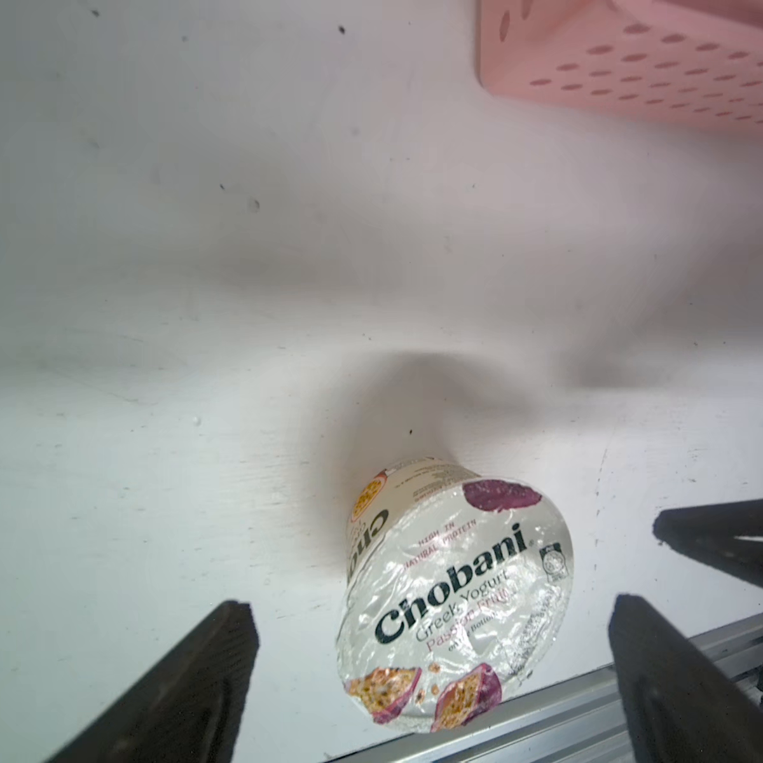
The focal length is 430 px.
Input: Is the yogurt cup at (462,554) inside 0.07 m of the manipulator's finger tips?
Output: Yes
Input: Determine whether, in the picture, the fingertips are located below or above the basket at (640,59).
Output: The fingertips appear below the basket at (640,59) in the picture.
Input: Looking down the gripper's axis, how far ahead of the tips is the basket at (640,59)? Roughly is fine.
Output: Along where the gripper points, the separation between its tips and the basket is 0.10 m.
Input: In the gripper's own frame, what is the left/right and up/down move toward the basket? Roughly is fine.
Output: Getting the TCP in line with the basket takes 0.06 m right and 0.11 m up.
